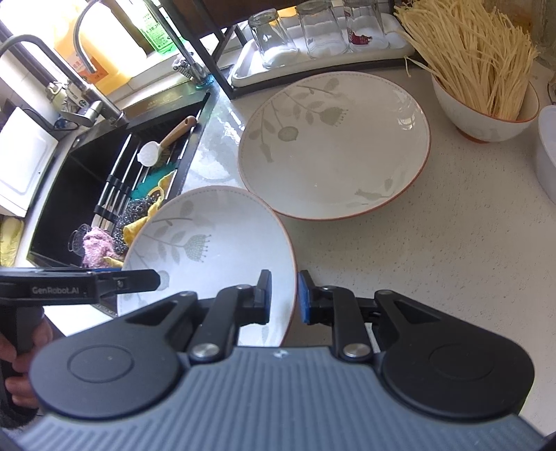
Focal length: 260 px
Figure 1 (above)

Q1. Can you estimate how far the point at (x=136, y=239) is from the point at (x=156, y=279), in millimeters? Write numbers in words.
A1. Forty-six millimetres

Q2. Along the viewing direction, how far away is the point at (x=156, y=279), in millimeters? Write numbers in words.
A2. One hundred ninety-one millimetres

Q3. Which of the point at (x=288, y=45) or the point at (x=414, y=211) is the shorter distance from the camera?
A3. The point at (x=414, y=211)

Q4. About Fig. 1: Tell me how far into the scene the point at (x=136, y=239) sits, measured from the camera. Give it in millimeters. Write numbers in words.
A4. Two hundred eight millimetres

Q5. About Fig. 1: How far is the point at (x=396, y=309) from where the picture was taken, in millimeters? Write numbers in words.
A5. Seventy-four millimetres

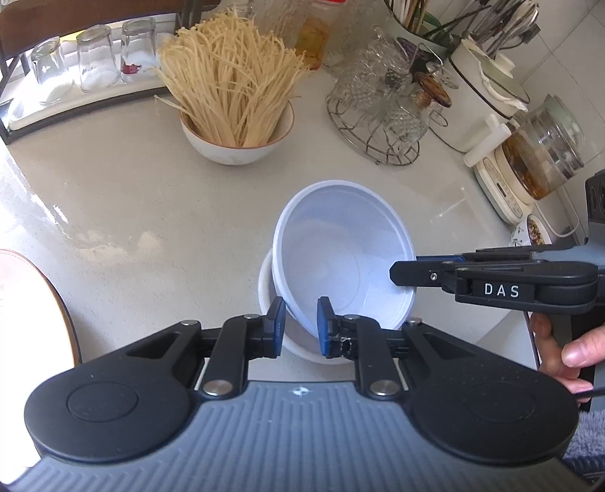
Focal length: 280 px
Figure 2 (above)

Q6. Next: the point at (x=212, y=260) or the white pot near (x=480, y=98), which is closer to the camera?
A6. The point at (x=212, y=260)

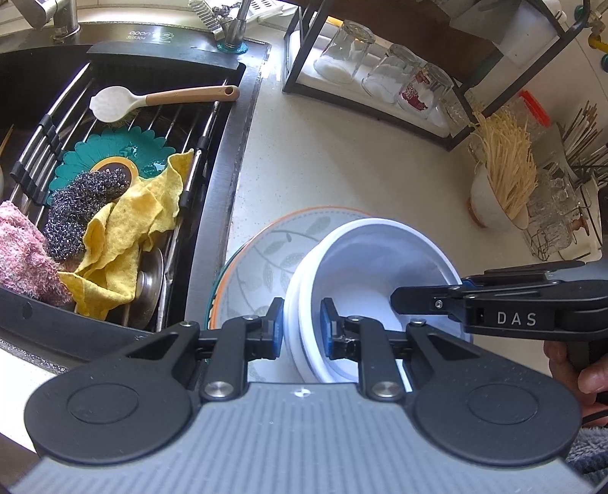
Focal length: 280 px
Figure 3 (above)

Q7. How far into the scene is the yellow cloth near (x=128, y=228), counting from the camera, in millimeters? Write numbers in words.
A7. Two hundred thirty-five millimetres

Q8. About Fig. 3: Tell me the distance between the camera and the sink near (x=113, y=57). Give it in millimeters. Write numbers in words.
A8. Two hundred fifty-five millimetres

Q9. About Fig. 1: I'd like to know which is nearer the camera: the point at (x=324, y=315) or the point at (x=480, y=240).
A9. The point at (x=324, y=315)

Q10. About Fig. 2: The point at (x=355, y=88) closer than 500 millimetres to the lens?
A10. Yep

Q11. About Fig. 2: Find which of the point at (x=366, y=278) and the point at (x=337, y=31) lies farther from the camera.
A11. The point at (x=337, y=31)

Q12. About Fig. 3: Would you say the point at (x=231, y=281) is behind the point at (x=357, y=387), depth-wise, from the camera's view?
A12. Yep

